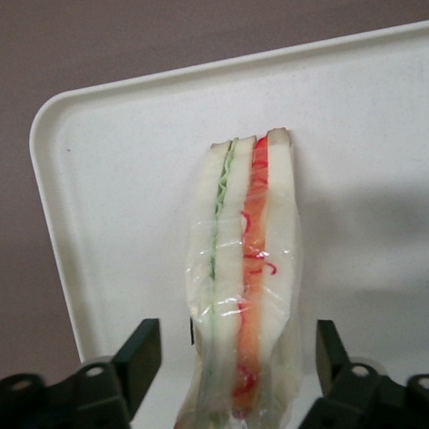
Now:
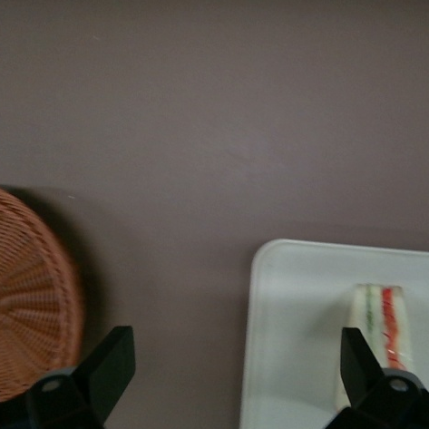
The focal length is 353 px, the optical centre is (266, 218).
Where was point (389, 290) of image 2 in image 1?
[265, 139]
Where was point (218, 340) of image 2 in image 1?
[36, 291]
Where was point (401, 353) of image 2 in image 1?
[271, 242]
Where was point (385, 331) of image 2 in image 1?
[245, 208]
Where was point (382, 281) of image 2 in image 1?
[257, 128]
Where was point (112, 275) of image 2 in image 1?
out of view
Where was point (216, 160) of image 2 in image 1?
out of view
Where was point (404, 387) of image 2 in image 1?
on the gripper
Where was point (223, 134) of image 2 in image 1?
out of view
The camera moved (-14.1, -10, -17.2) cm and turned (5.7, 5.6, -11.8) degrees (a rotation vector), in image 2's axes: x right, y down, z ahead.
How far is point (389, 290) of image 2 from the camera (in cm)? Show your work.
Same point in image 1: (265, 139)
Lens distortion: small
Corrected for the turn = (265, 139) rotated by (-5.7, -5.6, 11.8) degrees = (243, 173)
Disparity in x = 243 - 389 = -146 px
Pixels from centre = 243 - 266 = -23 px
Depth = (focal length × move right - pixels from centre × move ahead) / disparity = (353 × (-14.1) - (-23) × (-17.2)) / (-146) = (-4977.3 - 395.6) / (-146) = -5372.9 / (-146) = 36.8 cm
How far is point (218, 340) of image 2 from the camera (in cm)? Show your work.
Same point in image 1: (36, 291)
Lens distortion: small
Corrected for the turn = (36, 291) rotated by (-5.7, -5.6, 11.8) degrees = (-37, 278)
Disparity in x = -37 - 218 = -255 px
Pixels from centre = -37 - 266 = -303 px
Depth = (focal length × move right - pixels from centre × move ahead) / disparity = (353 × (-14.1) - (-303) × (-17.2)) / (-255) = (-4977.3 - 5211.6) / (-255) = -10188.9 / (-255) = 40.0 cm
